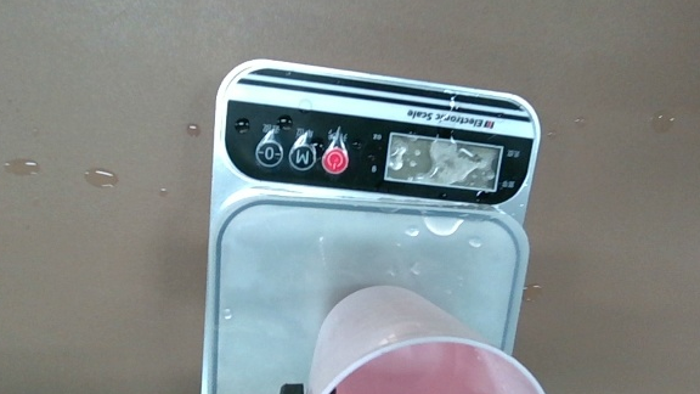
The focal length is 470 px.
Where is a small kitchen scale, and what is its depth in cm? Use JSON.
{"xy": [355, 181], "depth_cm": 21.2}
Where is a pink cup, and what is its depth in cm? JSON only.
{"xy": [418, 382], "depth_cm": 20.8}
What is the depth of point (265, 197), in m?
0.20
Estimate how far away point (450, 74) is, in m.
0.23
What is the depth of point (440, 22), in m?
0.22
